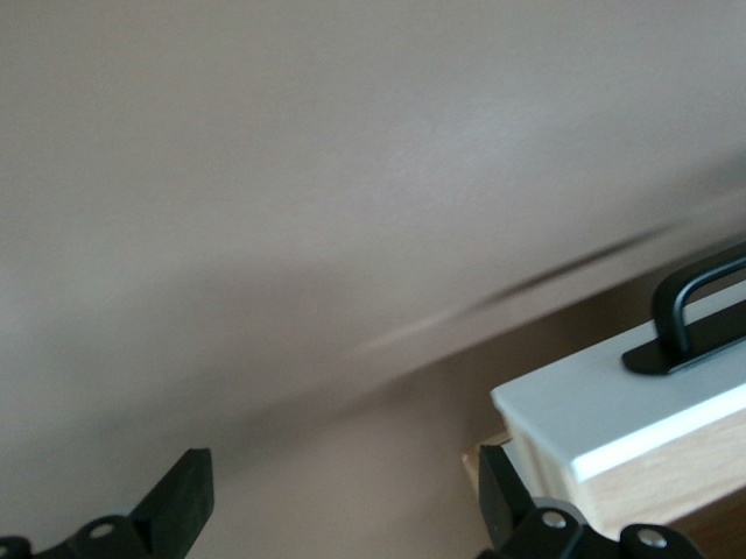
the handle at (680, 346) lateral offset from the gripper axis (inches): 6.4 to the right
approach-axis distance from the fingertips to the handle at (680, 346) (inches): 2.4
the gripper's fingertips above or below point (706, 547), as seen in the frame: above
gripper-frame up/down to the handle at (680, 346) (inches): 1.0 up
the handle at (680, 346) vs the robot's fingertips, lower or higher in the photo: higher
